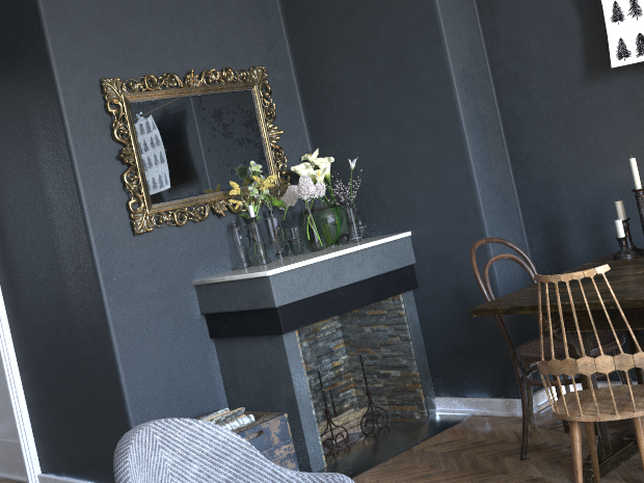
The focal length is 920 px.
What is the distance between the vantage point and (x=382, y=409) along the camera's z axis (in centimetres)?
511

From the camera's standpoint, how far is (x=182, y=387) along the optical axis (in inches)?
179

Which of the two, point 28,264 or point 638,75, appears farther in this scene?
point 28,264

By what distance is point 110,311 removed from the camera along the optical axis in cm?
431

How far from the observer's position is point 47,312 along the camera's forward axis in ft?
15.5

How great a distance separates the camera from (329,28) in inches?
196

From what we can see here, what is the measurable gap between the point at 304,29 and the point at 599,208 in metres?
1.90

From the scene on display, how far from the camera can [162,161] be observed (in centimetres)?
457

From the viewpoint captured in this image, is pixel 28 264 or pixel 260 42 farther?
pixel 260 42

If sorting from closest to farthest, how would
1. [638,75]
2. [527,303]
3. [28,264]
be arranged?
1. [527,303]
2. [638,75]
3. [28,264]

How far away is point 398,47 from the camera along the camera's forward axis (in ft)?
15.3

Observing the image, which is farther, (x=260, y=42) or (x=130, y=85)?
(x=260, y=42)

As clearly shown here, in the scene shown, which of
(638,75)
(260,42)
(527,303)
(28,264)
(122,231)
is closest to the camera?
(527,303)

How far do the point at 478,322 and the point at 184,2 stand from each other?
2.25 meters

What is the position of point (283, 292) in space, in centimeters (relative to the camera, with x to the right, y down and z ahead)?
(-18, 23, 424)

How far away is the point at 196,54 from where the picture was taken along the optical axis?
480cm

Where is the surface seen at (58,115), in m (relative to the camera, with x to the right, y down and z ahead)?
(-1.24, -0.59, 4.28)

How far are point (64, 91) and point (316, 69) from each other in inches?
58.1

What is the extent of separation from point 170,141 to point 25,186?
2.56 feet

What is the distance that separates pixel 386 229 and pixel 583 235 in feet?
3.41

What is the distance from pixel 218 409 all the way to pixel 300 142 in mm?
1570

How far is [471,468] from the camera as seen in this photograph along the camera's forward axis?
3916 millimetres

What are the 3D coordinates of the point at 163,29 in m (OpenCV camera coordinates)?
(-0.81, -1.09, 4.68)
